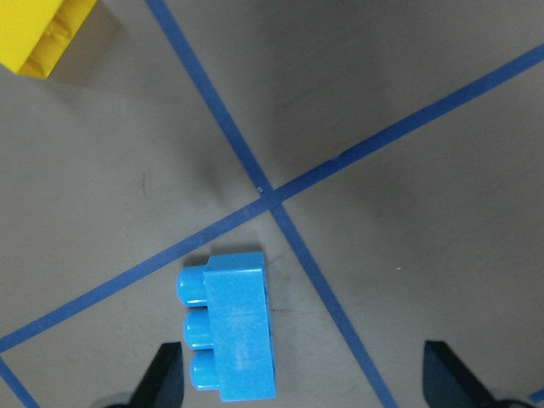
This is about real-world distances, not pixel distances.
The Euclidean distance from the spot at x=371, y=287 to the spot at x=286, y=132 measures 12.5 cm.
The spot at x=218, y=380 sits 26.4 cm from the camera.
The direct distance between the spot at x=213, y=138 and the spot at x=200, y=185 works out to 3.3 cm.
